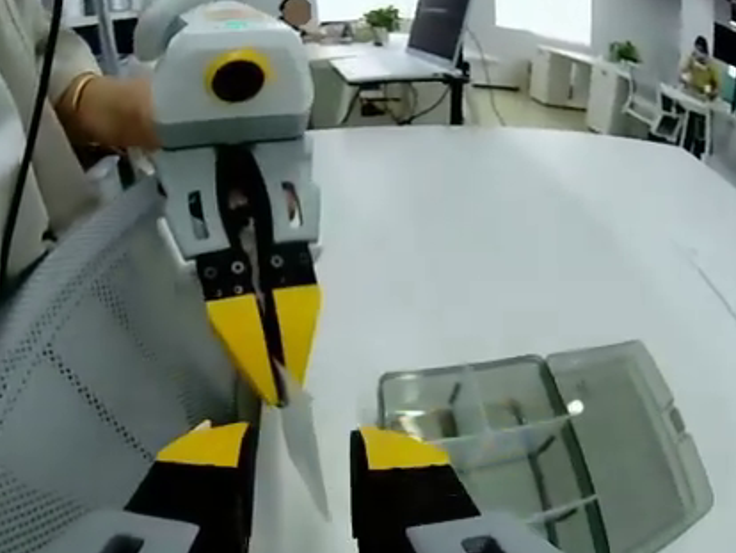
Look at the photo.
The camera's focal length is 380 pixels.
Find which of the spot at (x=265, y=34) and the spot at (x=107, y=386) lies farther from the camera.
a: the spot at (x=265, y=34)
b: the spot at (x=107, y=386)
b
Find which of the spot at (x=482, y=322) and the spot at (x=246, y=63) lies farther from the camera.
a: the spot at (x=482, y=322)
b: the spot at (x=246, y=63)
a
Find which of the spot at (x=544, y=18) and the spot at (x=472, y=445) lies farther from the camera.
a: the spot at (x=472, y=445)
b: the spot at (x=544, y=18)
b
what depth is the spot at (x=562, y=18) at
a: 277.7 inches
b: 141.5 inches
b
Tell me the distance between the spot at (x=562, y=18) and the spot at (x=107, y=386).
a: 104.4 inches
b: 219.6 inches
b
